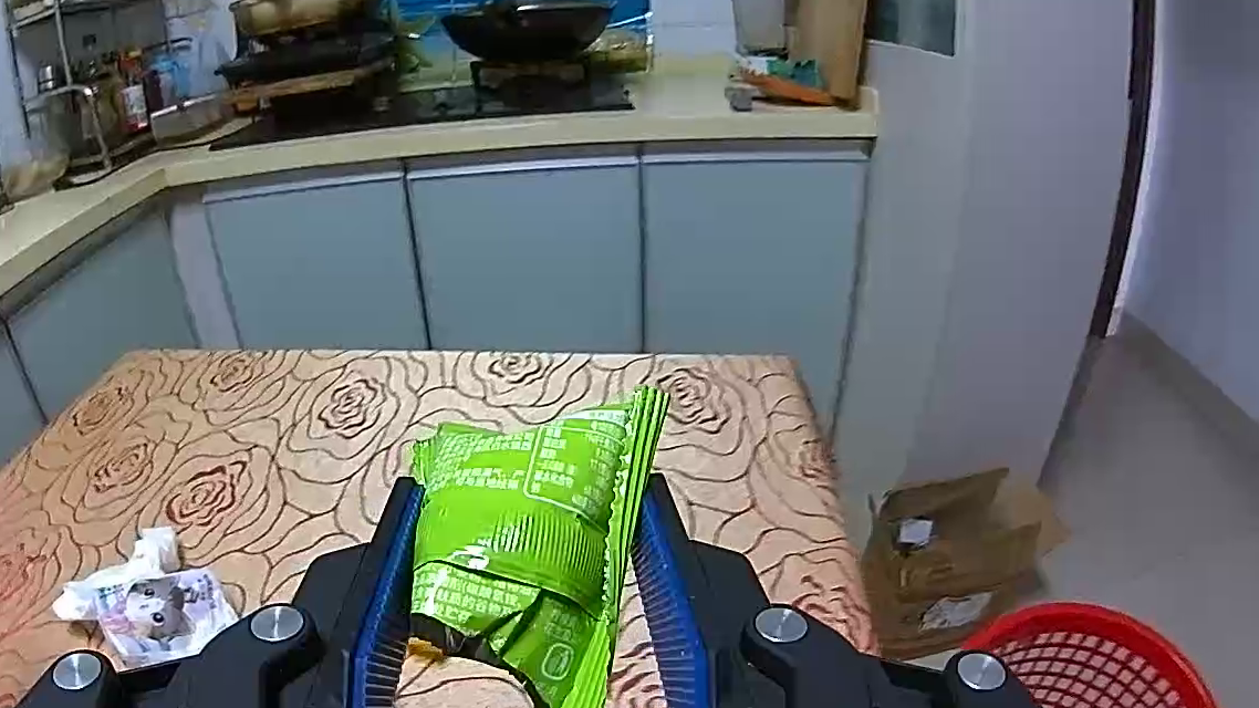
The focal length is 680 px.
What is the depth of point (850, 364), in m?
1.139
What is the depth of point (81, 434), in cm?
50.9
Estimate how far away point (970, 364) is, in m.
0.841
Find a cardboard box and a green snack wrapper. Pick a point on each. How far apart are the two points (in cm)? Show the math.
Cardboard box: at (992, 526), depth ≈ 86.9 cm
Green snack wrapper: at (526, 521), depth ≈ 10.0 cm
Gap in the image plane ≈ 78.7 cm
Depth gap = 86.9 − 10.0 = 76.9 cm
Distance = √(gap in the image plane² + depth gap²) = √(78.7² + 76.9²) = 110.0 cm
